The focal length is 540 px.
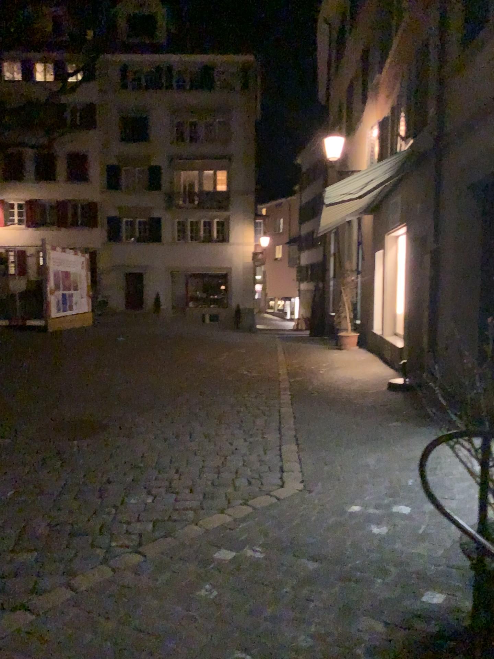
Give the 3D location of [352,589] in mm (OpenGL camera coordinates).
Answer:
(494, -1239, -2521)

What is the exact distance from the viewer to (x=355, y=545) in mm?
2914

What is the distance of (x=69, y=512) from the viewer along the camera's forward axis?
3439 millimetres

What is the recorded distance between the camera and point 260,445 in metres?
4.72

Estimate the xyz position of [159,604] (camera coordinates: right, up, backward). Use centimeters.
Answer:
(-39, -127, -244)

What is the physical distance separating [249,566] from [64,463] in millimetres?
2105

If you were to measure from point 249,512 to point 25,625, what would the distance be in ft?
4.71

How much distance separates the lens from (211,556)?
286 cm

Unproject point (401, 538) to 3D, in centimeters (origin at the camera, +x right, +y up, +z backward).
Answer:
(85, -118, -297)

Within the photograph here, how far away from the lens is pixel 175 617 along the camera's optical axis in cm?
235

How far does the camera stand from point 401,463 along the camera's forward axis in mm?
4133

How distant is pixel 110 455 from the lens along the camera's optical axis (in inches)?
175

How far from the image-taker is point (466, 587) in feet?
8.12

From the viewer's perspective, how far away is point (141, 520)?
3.31m
